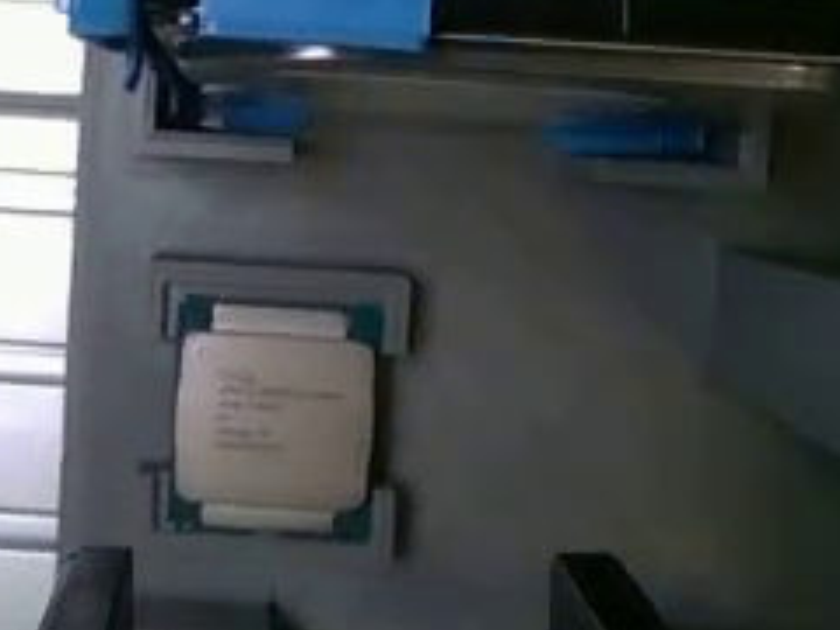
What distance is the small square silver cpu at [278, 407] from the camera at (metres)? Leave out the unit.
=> 0.288
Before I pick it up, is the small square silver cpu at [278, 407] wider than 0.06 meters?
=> no
